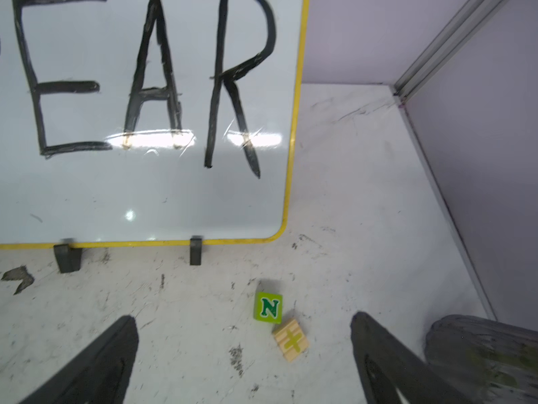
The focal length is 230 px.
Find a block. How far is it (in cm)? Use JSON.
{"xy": [291, 338], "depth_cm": 25.5}
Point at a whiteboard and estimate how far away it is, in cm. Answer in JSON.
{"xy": [91, 171], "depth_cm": 22.9}
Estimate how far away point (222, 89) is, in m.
0.219
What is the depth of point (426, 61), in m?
0.421
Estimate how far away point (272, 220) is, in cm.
26.6
